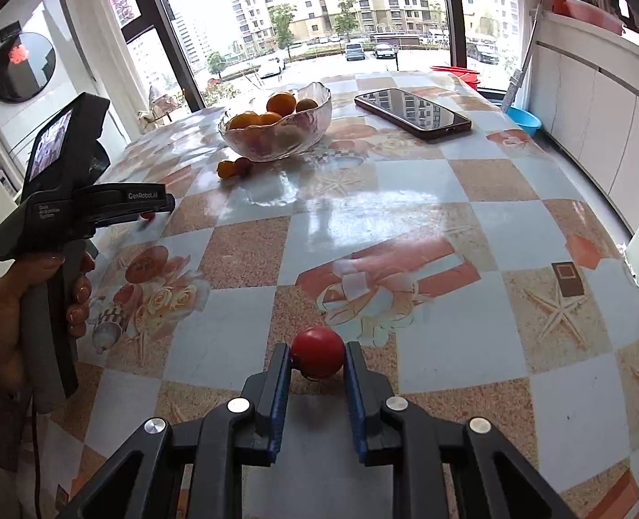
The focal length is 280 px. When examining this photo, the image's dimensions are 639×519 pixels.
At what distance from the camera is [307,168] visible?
248 mm

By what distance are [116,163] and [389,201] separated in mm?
651

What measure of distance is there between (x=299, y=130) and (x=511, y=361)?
242mm

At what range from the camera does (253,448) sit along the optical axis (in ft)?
0.194

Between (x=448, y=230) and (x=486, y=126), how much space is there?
0.197m

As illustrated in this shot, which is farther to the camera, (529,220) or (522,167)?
(522,167)

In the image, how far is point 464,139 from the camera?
0.241m

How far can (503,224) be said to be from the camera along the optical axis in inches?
6.32

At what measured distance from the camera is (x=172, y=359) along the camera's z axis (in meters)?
0.144

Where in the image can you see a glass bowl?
(280, 126)

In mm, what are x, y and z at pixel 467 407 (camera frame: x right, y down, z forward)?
(66, 64, 98)

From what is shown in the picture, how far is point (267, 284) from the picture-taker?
0.167 metres

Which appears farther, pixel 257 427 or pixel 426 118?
pixel 426 118

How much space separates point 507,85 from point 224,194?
2.110 metres

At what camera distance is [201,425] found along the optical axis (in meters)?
0.063

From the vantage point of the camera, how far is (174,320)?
6.42 inches

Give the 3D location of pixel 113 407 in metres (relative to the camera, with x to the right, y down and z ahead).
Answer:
(-0.136, 0.094, 0.126)

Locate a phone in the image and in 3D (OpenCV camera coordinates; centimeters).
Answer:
[413, 109], at (11.2, -18.2, 28.6)

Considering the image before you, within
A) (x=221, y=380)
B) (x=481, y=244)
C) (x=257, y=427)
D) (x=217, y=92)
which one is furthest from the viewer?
(x=217, y=92)
